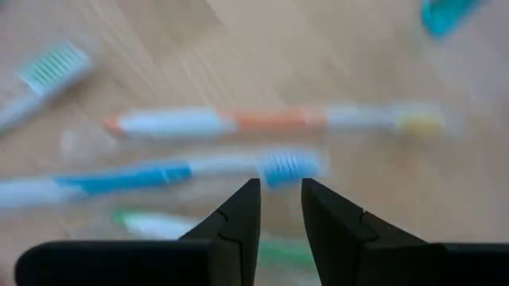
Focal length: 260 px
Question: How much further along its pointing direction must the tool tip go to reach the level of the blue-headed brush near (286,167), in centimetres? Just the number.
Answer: 3.3

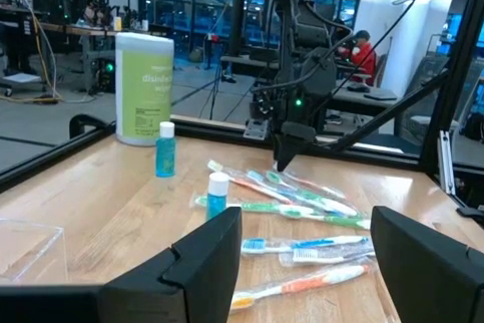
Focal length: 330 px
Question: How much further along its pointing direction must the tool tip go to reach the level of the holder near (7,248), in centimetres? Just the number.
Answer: 18.6

